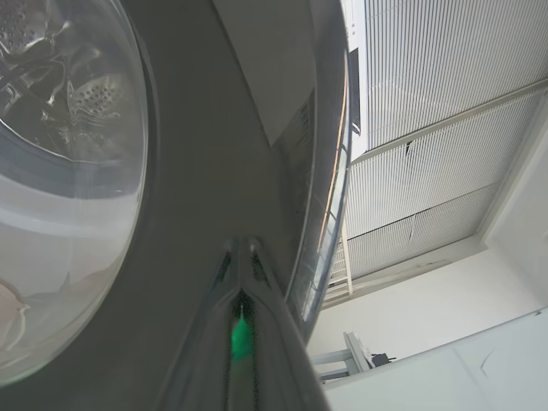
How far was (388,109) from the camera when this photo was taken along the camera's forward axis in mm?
1689

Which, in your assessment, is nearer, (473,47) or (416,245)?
(473,47)

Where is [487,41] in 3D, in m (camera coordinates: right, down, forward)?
(1.116, -0.859, 1.540)

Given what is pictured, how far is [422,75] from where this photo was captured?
159.9 cm

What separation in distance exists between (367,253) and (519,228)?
121.6 cm

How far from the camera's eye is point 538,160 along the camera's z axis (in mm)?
2134

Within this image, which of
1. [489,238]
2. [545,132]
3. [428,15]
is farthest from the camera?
[489,238]

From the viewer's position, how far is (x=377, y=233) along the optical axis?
250.7 centimetres

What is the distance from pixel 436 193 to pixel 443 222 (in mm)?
455

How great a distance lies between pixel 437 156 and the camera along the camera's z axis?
2.07 m

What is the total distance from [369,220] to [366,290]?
87.8 centimetres

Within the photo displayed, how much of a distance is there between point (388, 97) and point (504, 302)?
2.04 m

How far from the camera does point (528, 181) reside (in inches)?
88.70

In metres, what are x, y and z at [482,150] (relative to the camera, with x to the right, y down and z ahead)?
(1.488, -0.393, 2.119)

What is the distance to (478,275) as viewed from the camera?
2614 millimetres

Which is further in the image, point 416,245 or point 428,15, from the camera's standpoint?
point 416,245

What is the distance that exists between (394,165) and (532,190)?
116.9 cm

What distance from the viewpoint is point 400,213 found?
240.2cm

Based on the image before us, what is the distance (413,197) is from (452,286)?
100.1cm

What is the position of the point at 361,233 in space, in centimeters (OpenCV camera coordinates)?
(73.8, 23.8, 245.2)

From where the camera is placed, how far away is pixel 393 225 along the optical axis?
2496 millimetres

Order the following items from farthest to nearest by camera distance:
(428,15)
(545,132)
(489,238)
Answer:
1. (489,238)
2. (545,132)
3. (428,15)
